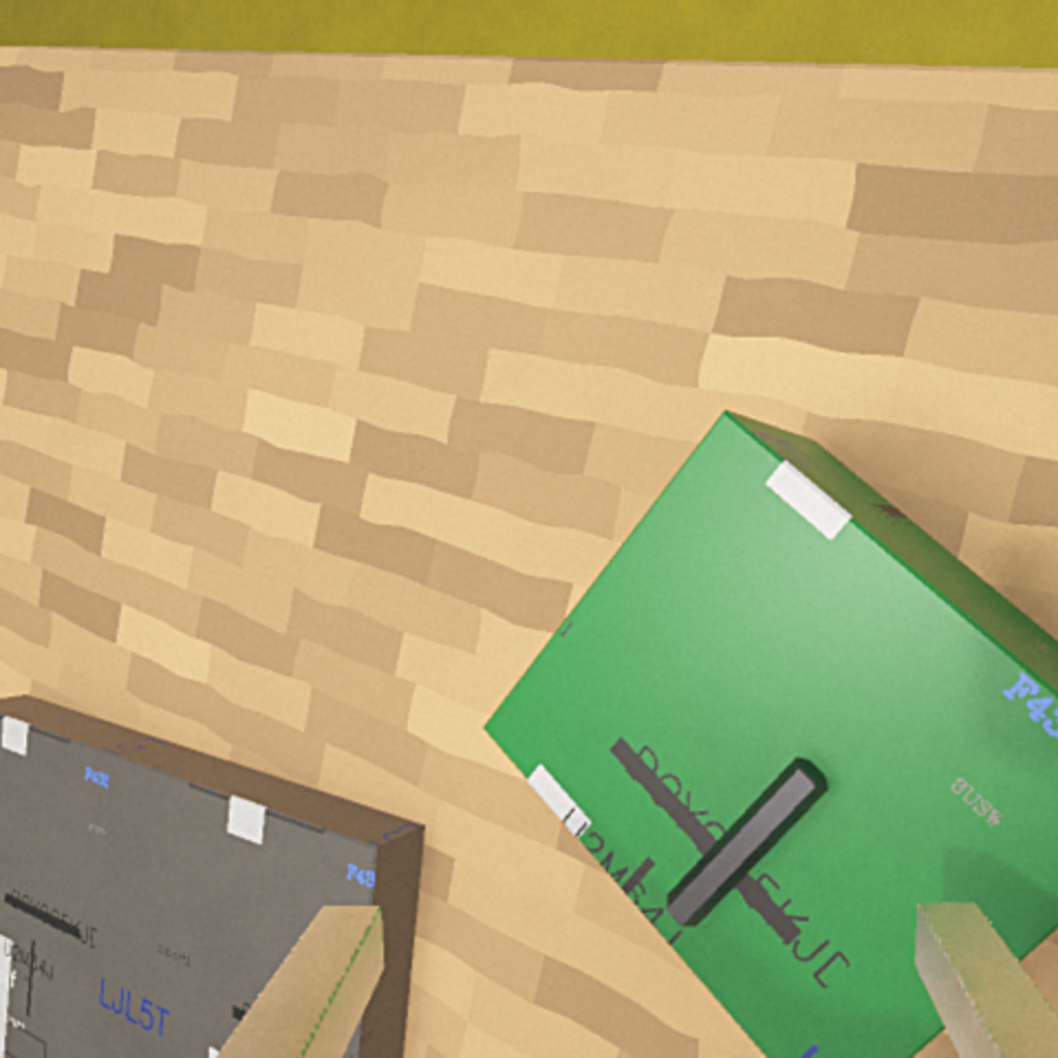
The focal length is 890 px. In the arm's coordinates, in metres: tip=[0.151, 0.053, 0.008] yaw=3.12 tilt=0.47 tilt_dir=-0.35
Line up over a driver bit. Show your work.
Driver bit: at (746, 843)
Where the gripper would land: (756, 836)
Gap right in the picture ≈ -0.002 m
Gap up in the picture ≈ -0.001 m
Picture right, in the arm's axes = (cos(yaw), sin(yaw)) = (cos(3.12), sin(3.12)) = (-1.000, 0.022)
Picture up, in the arm's axes = (-sin(yaw), cos(yaw)) = (-0.022, -1.000)
Move = gap right × picture right + gap up × picture up = -0.002 × (-1.000, 0.022) + (-0.001) × (-0.022, -1.000) = (0.002, 0.001) m
Target = tip + move = (0.151, 0.053) + (0.002, 0.001) = (0.153, 0.054) m
Length of the move = √(0.002² + 0.001²) = 0.002 m
Lined up to begin with (within 0.02 m)? 0.002 < 0.02, so yes
